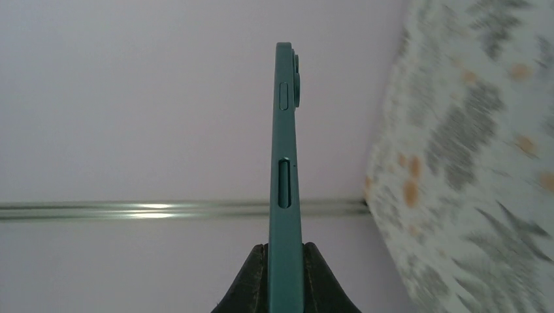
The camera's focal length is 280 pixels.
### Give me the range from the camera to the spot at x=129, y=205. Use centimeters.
59.6 centimeters

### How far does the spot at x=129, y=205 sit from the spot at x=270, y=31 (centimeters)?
45.5 centimeters

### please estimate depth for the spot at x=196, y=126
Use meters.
0.511 meters

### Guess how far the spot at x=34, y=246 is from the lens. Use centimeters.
51.4 centimeters

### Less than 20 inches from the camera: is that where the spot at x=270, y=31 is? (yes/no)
yes

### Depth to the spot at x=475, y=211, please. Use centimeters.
28.1 centimeters

